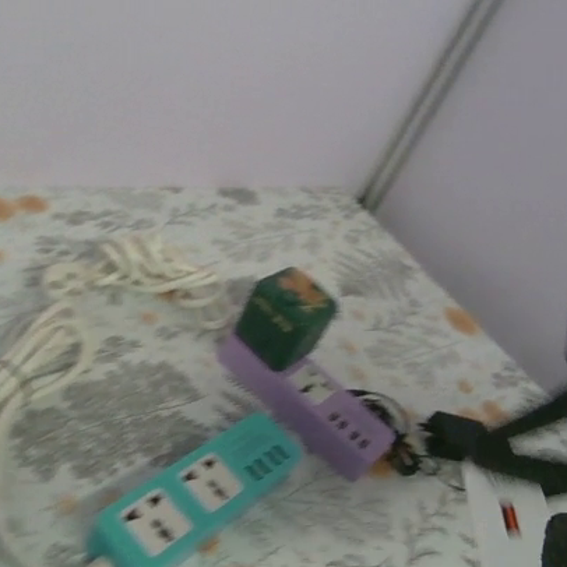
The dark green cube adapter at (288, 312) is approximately 7.3 cm in width.
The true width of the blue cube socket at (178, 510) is 5.1 cm.
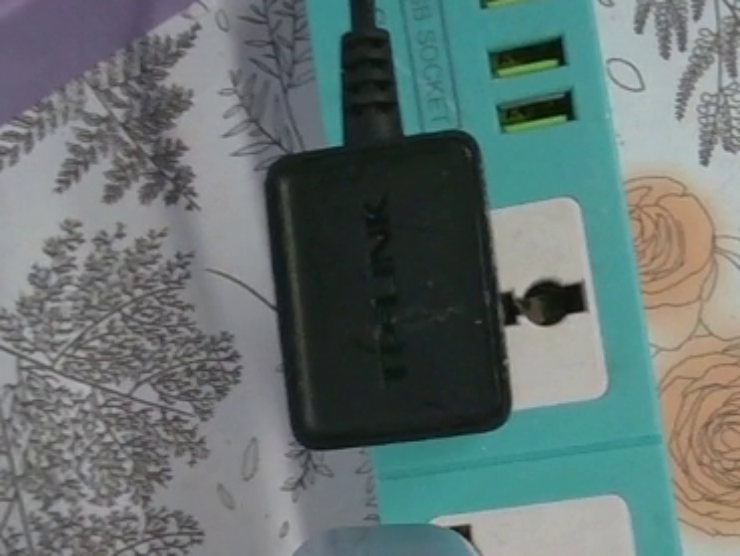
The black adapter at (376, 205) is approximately 2.5 cm in width.
